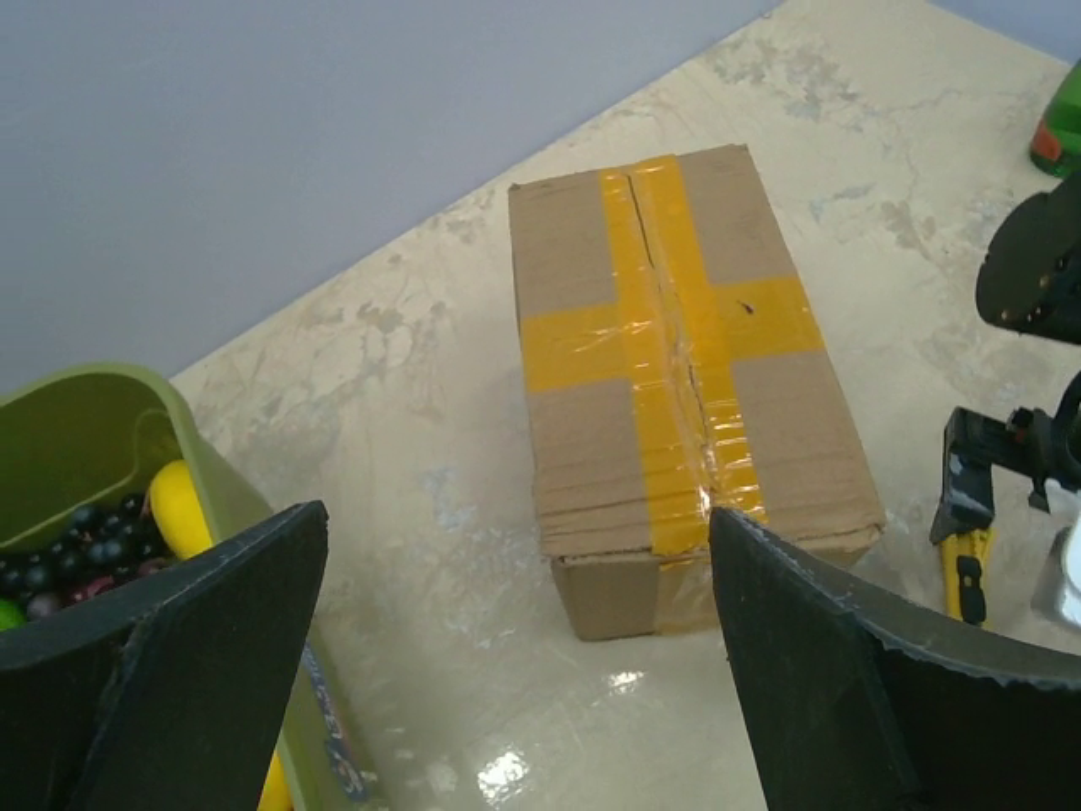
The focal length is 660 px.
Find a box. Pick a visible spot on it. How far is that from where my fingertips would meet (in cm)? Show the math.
Where the fingertips would meet: at (514, 519), depth ≈ 14.8 cm
Box: at (684, 396), depth ≈ 32.2 cm
Ahead = object depth - fingertip depth = 32.2 - 14.8 = 17.4 cm
Right of the fingertips ≈ 7.3 cm
Down from the fingertips ≈ -3.2 cm
Total distance = √(ahead² + right² + down²) = √(17.4² + 7.3² + (-3.2)²) = 19.1 cm
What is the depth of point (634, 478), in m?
0.304
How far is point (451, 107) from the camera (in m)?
0.594
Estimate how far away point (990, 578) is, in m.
0.434
